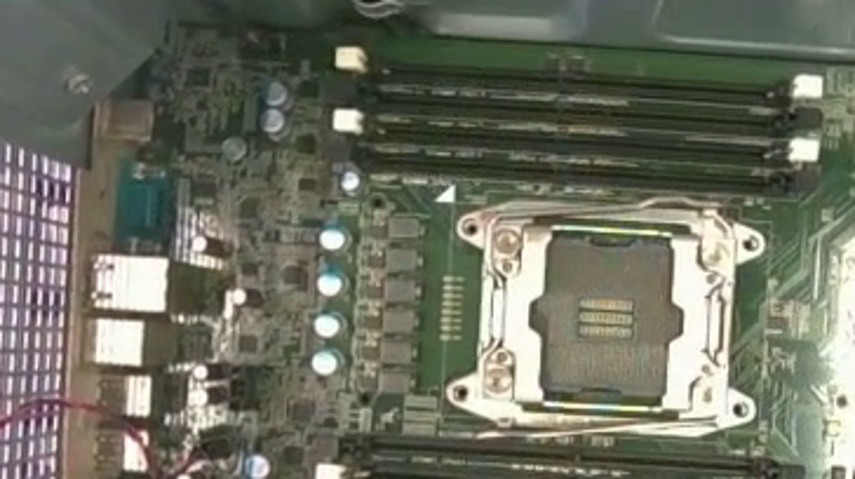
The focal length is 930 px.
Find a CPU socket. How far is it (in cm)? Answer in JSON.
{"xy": [607, 301], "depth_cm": 31.5}
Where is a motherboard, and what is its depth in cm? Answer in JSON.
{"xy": [513, 332], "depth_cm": 31.2}
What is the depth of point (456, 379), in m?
0.318
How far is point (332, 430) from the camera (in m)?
0.318
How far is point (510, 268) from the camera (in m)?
0.315
